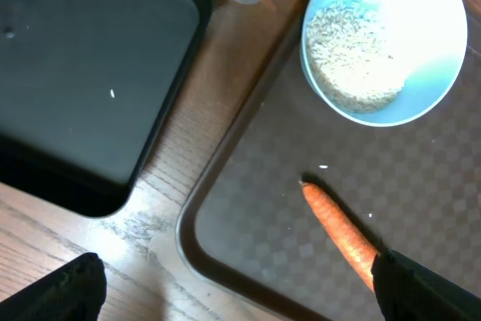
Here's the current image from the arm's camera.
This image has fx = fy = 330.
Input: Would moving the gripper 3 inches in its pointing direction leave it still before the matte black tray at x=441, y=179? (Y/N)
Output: Y
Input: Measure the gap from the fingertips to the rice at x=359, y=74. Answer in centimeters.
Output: roughly 21.1 centimeters
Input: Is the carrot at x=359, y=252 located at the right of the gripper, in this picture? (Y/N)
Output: Y
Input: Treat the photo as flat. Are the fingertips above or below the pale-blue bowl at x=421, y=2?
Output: below
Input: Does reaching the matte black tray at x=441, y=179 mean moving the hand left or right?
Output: right
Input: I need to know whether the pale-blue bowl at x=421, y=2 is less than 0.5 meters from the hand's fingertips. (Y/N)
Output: Y
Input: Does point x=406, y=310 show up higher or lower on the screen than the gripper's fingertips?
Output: lower
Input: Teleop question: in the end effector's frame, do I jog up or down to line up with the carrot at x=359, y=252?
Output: down
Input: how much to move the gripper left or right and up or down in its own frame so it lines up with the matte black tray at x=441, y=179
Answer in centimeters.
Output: 18.5 centimeters right, then 7.6 centimeters down
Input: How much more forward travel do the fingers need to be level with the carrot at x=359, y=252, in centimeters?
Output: roughly 13.6 centimeters
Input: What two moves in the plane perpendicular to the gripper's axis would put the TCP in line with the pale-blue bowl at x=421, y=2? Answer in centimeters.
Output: 13.8 centimeters right, then 6.9 centimeters up
